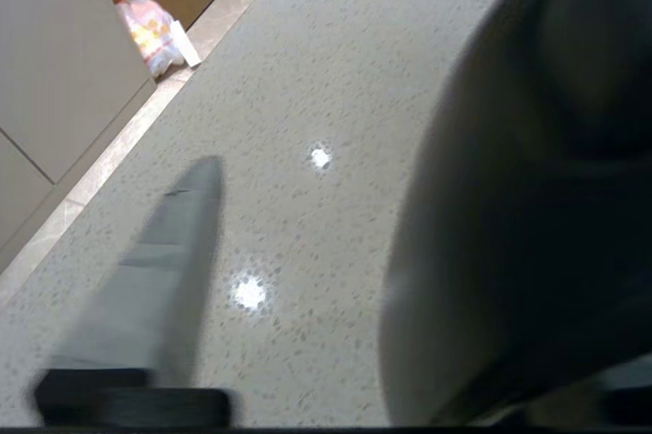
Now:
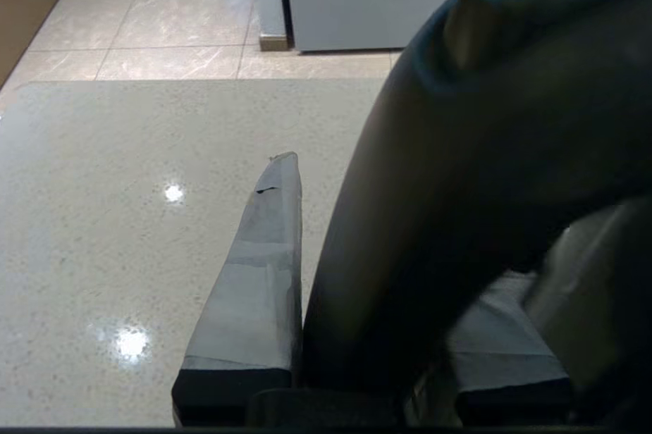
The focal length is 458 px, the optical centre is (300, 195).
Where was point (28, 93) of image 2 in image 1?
out of view
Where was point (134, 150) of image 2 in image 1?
[421, 54]
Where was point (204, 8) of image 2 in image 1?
out of view
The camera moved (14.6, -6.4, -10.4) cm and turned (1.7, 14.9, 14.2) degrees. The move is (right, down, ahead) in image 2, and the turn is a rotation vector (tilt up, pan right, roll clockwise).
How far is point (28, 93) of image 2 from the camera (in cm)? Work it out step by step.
Match in image 1: out of view, so can't triangulate
Depth ≈ 54.7 cm
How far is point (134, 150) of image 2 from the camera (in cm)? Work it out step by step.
Match in image 1: (421, 54)
Lens distortion: small
With the camera's turn undone = (421, 54) rotated by (-1.7, -14.9, -14.2) degrees = (265, 62)
Disparity in x = 265 - 134 = 131 px
Pixels from centre = 265 - 300 = -35 px
Depth = (focal length · move right - pixels from centre · move ahead) / disparity = (458 · 14.6 - (-35) · (-10.4)) / 131 = (6686.8 - 364) / 131 = 6322.8 / 131 = 48.3 cm
